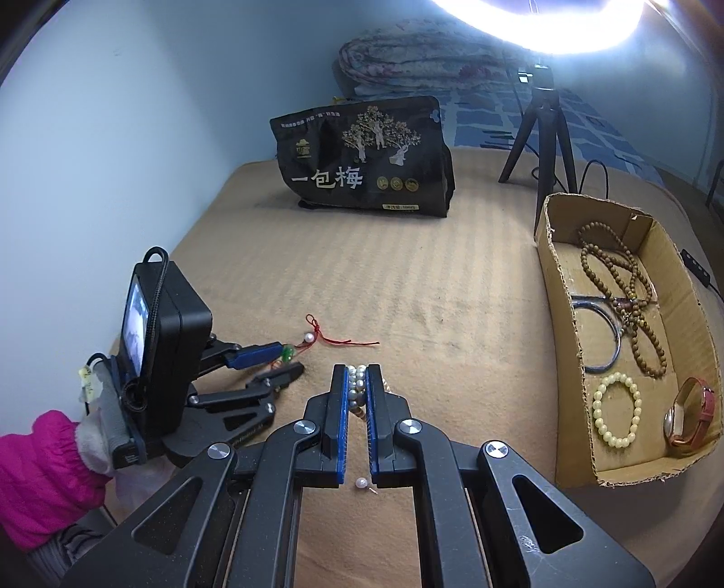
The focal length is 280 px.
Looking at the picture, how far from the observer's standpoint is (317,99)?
0.769 m

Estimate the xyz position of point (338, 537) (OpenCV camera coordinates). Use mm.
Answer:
(-13, 175, 151)

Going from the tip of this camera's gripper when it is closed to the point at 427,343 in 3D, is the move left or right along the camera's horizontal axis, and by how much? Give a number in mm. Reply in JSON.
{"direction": "right", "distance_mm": 59}

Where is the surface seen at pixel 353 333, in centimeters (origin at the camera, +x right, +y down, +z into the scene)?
(-0.2, 2.9, 25.5)

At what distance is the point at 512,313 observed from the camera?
0.223 m

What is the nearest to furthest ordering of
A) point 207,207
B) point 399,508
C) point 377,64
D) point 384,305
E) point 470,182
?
point 399,508 < point 384,305 < point 470,182 < point 207,207 < point 377,64

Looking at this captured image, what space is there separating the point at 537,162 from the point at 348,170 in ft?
1.060

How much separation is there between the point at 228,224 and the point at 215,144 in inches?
9.33

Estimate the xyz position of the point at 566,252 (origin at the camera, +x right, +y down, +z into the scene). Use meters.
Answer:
(0.227, -0.052, 0.235)

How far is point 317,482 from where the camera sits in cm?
6.6

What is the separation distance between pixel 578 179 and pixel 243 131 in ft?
2.343

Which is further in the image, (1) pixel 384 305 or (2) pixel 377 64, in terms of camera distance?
(2) pixel 377 64

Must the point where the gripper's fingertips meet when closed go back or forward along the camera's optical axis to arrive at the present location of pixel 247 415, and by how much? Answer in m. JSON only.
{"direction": "forward", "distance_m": 0.043}

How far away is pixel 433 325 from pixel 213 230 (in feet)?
1.368

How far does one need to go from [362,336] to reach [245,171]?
20.22 inches

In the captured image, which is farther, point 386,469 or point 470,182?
point 470,182

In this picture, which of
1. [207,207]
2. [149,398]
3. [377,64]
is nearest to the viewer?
[149,398]

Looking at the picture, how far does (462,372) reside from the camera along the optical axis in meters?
0.206

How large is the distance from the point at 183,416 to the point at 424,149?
32.7 cm

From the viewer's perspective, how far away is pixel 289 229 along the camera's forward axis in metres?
0.384

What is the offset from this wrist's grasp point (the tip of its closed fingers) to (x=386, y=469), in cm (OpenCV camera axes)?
(0.7, 0.9, -6.4)

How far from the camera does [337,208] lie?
0.384 meters

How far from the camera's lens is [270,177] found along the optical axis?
0.513 meters

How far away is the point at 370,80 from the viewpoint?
2.616ft

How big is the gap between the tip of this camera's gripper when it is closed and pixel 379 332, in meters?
0.122

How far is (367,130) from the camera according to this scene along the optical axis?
0.278 metres

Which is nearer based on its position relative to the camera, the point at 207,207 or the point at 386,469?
the point at 386,469
